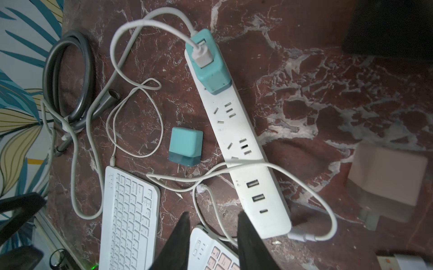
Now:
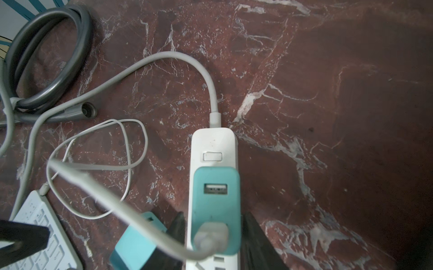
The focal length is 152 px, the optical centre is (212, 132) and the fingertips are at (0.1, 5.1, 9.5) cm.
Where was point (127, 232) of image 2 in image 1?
[172, 138]
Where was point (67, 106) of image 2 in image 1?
[99, 98]
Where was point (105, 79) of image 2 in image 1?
[114, 68]
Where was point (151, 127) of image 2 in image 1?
[159, 77]
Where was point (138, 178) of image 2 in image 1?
[166, 115]
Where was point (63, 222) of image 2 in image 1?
[133, 173]
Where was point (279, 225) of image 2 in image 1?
[264, 78]
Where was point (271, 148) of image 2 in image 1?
[241, 34]
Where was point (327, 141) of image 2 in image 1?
[276, 1]
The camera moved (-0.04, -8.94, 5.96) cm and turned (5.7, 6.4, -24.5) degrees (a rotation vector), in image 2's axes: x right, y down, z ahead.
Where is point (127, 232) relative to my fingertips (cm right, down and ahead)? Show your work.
Same point in image 1: (172, 138)
Lens distortion: small
Corrected for the turn = (172, 138) rotated by (-5.7, -6.4, 24.5) degrees = (151, 132)
Shift in y = 132 − 232 = -100 px
Pixels from centre = 132 − 132 = 0 px
Depth = (focal length × move down − pixels from centre × move ahead) / shift = (152 × (-8.94) − 0 × 5.96) / (-100) = (-1358.88 − 0) / (-100) = -1358.88 / (-100) = 13.6 cm
Right of the camera ≈ -7.7 cm
Down from the camera ≈ 8.4 cm
Offset = (right, down, depth) − fingertips = (-7.7, 8.4, 13.6) − (0.1, 5.1, 9.5) = (-7.8, 3.3, 4.1) cm
If I closed now, would that point be between the fingertips? no
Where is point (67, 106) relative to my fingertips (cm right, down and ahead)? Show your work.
Same point in image 1: (99, 98)
Lens distortion: small
Corrected for the turn = (99, 98) rotated by (-5.7, -6.4, 24.5) degrees = (99, 62)
Shift in y = 62 − 106 = -44 px
Pixels from centre = 62 − 132 = -70 px
Depth = (focal length × move down − pixels from centre × move ahead) / shift = (152 × (-8.94) − (-70) × 5.96) / (-44) = (-1358.88 − (-417.2)) / (-44) = -941.68 / (-44) = 21.4 cm
Right of the camera ≈ -20.4 cm
Down from the camera ≈ -3.5 cm
Offset = (right, down, depth) − fingertips = (-20.4, -3.5, 21.4) − (0.1, 5.1, 9.5) = (-20.5, -8.6, 11.9) cm
If I closed now, would that point be between the fingertips? no
